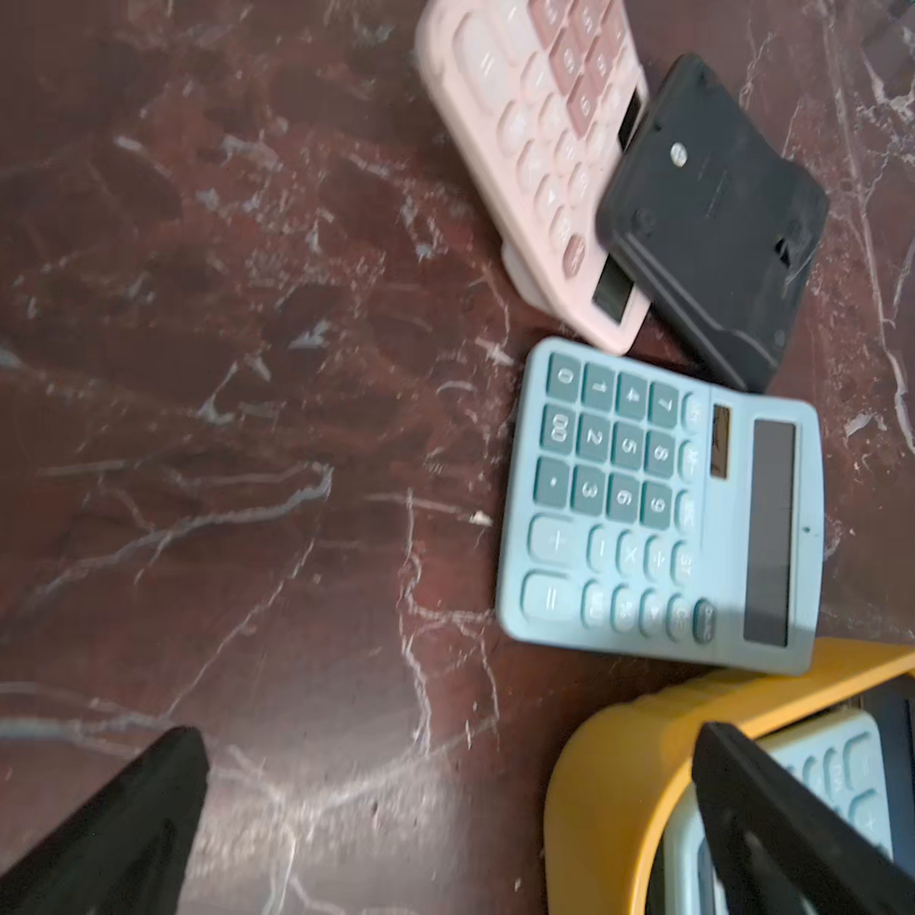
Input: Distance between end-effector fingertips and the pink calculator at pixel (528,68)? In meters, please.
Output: about 0.198 m
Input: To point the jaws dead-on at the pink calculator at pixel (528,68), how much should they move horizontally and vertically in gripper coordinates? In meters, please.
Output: right: 0.028 m and up: 0.121 m
